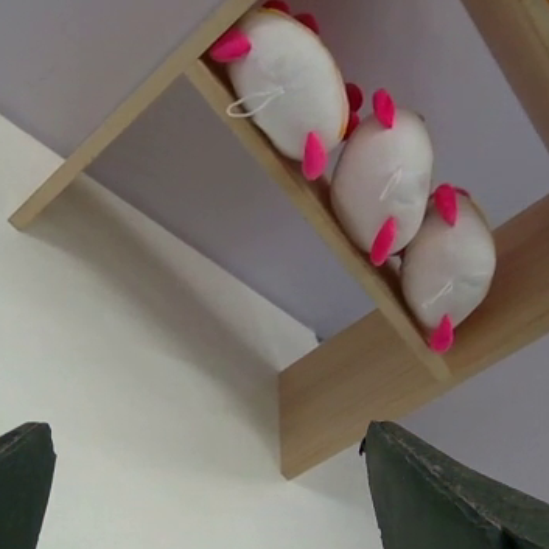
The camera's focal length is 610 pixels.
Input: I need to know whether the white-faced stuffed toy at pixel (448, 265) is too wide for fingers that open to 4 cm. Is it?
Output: Yep
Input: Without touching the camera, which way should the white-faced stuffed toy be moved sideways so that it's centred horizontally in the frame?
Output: Left
